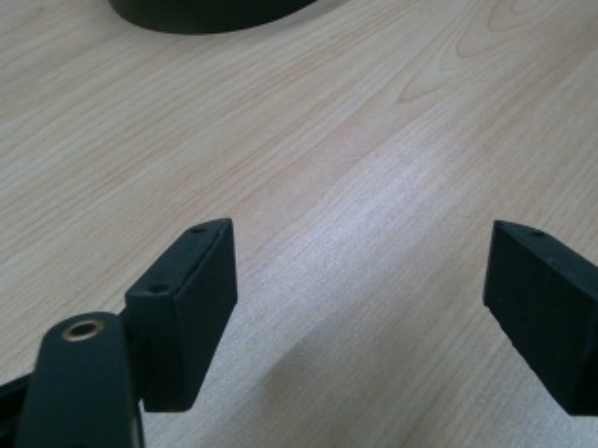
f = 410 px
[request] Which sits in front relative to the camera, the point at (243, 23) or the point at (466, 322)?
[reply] the point at (466, 322)
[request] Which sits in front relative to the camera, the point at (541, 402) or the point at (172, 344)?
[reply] the point at (172, 344)
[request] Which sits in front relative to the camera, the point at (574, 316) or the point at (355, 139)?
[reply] the point at (574, 316)
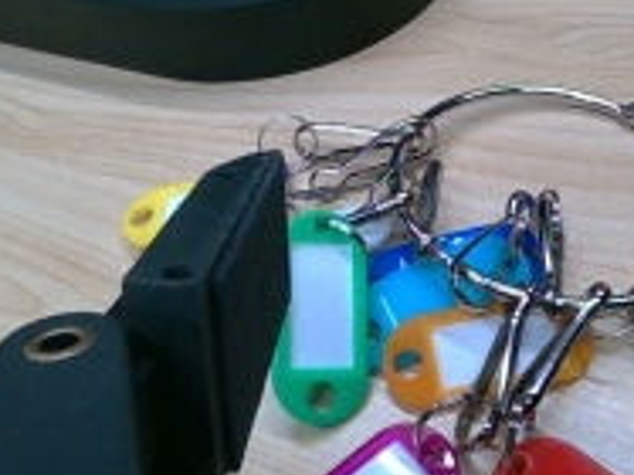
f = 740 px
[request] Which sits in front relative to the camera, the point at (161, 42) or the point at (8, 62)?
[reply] the point at (161, 42)
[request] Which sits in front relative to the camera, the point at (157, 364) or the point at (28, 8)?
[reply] the point at (157, 364)
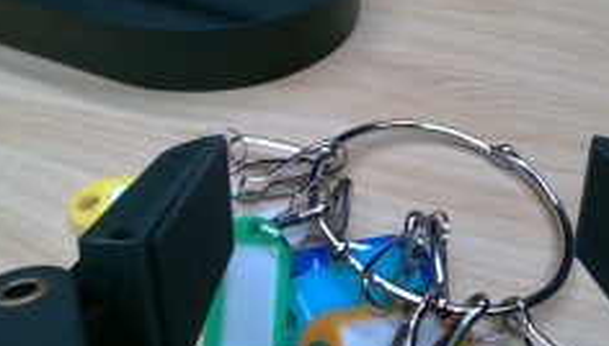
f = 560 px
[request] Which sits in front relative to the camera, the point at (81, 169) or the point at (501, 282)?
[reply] the point at (501, 282)
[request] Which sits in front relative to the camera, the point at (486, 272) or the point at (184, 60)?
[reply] the point at (486, 272)
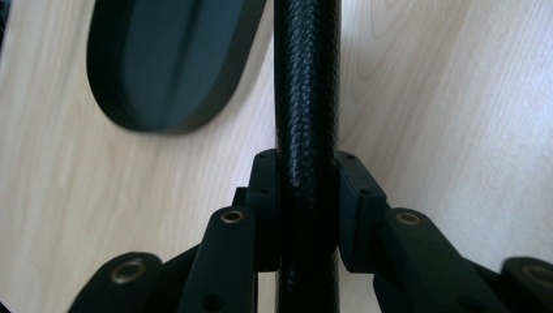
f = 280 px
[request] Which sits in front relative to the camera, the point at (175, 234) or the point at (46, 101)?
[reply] the point at (175, 234)
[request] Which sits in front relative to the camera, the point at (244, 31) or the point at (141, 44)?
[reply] the point at (244, 31)
